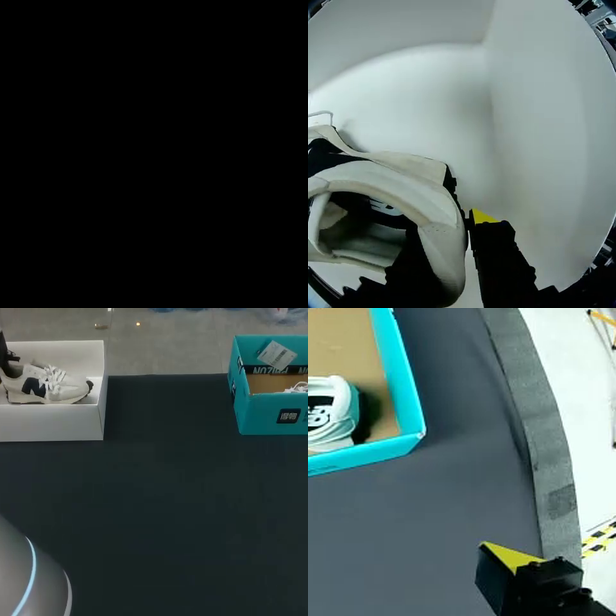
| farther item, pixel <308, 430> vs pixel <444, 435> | pixel <444, 435> |
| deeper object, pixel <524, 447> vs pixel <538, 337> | pixel <538, 337> |
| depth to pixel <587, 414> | 1.474 metres |
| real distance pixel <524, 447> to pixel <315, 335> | 0.386 metres |
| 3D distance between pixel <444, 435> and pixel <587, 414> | 1.360 metres |
